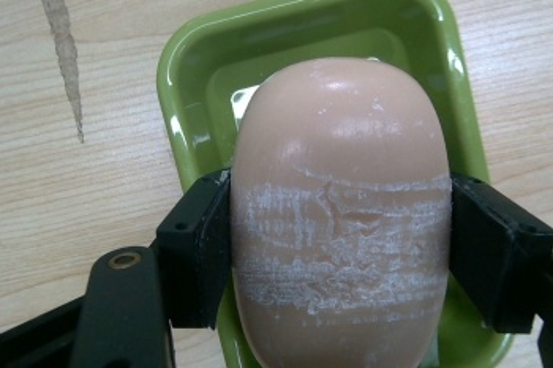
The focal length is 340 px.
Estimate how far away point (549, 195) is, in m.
0.139
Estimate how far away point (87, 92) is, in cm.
14.0
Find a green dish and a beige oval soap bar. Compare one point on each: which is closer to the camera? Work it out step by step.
Green dish: at (239, 43), depth ≈ 11.4 cm
Beige oval soap bar: at (340, 217), depth ≈ 7.6 cm
Compare the depths: 7.6 < 11.4
Closer to the camera: beige oval soap bar
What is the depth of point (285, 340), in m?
0.083
